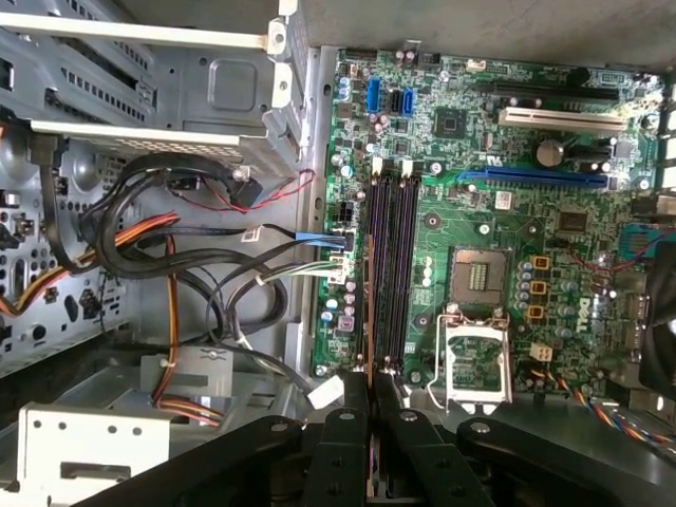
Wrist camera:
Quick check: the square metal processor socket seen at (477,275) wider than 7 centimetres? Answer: no
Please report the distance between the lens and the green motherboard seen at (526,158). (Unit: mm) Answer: around 306 millimetres
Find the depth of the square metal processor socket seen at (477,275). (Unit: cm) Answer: around 31.1 centimetres
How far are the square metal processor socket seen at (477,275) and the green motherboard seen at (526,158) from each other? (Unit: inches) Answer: around 3.6 inches
